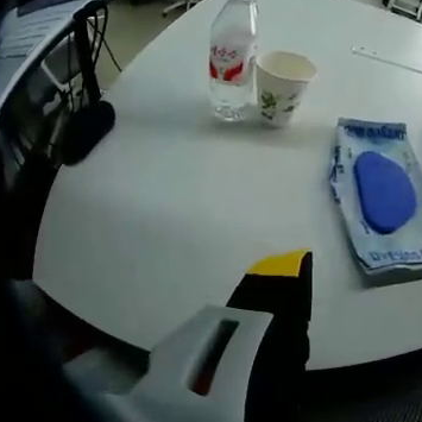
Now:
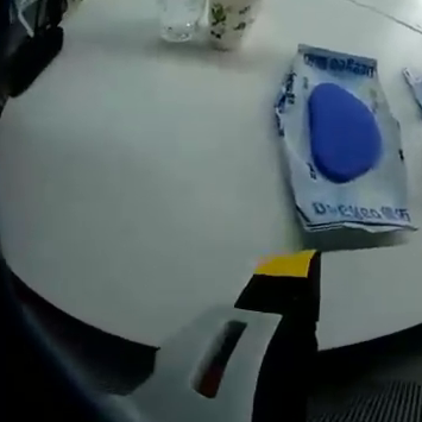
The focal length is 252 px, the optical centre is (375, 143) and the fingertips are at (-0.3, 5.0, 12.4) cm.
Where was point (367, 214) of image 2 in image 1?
[410, 257]
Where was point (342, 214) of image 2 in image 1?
[392, 258]
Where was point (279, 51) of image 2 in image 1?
[322, 124]
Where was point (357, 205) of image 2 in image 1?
[402, 250]
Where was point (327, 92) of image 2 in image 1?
[368, 159]
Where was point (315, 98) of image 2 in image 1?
[359, 165]
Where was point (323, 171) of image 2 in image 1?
[374, 226]
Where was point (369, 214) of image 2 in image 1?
[411, 256]
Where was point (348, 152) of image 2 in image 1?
[391, 209]
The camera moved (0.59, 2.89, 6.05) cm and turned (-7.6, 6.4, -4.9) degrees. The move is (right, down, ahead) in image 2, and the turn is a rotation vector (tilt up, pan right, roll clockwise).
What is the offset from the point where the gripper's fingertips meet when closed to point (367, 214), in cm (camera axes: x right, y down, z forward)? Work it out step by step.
In image 1: (410, 257)
Lens distortion: too large to triangulate
Estimated depth ≈ 18.7 cm
Right of the camera ≈ -0.6 cm
Down from the camera ≈ 5.5 cm
Offset = (right, down, depth) − fingertips = (-0.6, 5.5, 18.7) − (-0.3, 5.0, 12.4) = (-0.3, 0.5, 6.3) cm
Between the fingers? no
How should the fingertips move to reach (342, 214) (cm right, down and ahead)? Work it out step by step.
In image 1: (392, 258)
Lens distortion: too large to triangulate
Estimated depth ≈ 17.4 cm
Right of the camera ≈ -2.3 cm
Down from the camera ≈ 5.1 cm
Offset = (right, down, depth) − fingertips = (-2.3, 5.1, 17.4) − (-0.3, 5.0, 12.4) = (-2.0, 0.1, 5.0) cm
Between the fingers? no
